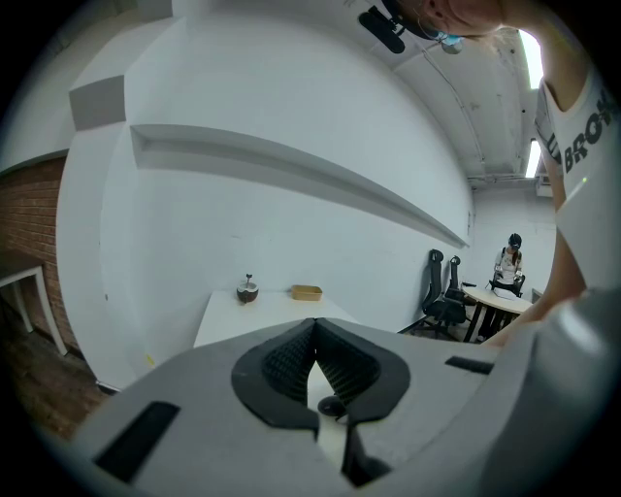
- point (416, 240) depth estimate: 1.52 m
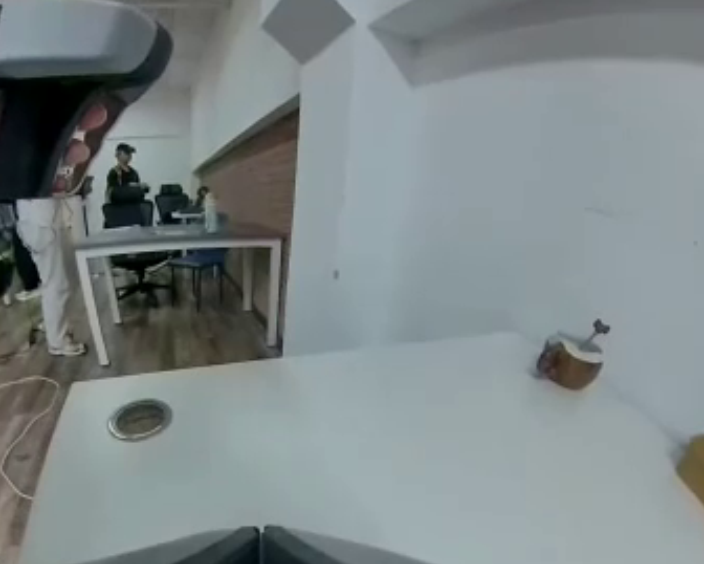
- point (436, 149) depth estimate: 0.96 m
